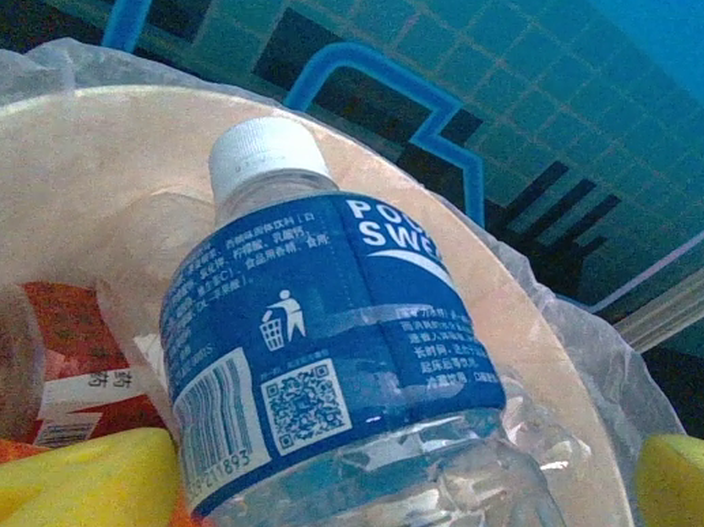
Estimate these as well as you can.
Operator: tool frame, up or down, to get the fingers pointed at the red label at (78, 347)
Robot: down
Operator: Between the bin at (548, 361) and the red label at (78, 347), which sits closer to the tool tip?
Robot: red label
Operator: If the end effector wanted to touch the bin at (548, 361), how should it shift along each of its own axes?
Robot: 68 mm to the right, 84 mm down, 139 mm forward
